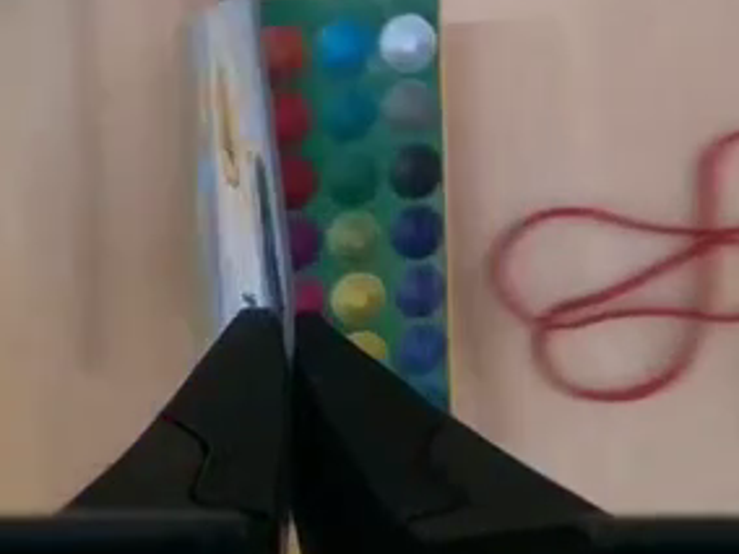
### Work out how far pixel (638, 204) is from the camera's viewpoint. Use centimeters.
22.0cm

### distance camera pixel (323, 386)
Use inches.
3.3in

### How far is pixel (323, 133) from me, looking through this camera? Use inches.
4.2in

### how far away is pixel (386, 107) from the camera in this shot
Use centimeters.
10.8cm

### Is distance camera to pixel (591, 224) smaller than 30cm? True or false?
True

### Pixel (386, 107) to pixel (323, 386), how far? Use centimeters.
4.1cm

